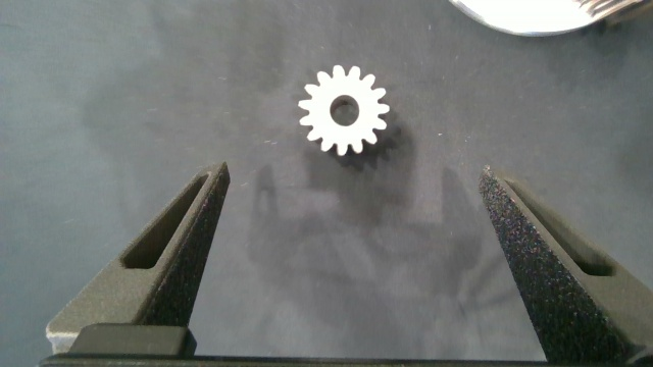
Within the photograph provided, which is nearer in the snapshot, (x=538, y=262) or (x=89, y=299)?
(x=89, y=299)

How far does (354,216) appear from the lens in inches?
7.52

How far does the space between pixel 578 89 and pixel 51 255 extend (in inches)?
12.59

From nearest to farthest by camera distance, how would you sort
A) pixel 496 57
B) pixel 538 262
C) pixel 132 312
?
pixel 132 312
pixel 538 262
pixel 496 57

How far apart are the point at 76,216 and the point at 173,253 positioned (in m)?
0.158

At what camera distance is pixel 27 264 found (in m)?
0.199

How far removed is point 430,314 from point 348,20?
174mm

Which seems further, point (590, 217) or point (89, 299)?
point (590, 217)

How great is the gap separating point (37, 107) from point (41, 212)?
2.42 inches

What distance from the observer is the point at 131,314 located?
0.219 ft

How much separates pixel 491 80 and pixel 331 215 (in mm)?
117

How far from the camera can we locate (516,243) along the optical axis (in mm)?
101

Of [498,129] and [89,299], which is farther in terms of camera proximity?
[498,129]

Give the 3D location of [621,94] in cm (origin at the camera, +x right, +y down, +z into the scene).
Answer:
(16.3, -4.9, 18.1)

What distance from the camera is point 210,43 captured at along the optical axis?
0.183m

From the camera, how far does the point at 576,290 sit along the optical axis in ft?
0.246

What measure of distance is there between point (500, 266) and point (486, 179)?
0.093 metres

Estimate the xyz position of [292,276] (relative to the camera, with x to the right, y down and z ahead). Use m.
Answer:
(-0.020, 0.055, 0.195)

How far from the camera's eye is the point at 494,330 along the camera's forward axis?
0.196 metres

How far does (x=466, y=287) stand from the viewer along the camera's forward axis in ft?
0.634

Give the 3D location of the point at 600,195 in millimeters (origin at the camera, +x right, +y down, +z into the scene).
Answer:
(156, 7, 187)

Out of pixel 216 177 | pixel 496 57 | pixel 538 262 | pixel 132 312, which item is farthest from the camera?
pixel 496 57

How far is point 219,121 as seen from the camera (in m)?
0.187
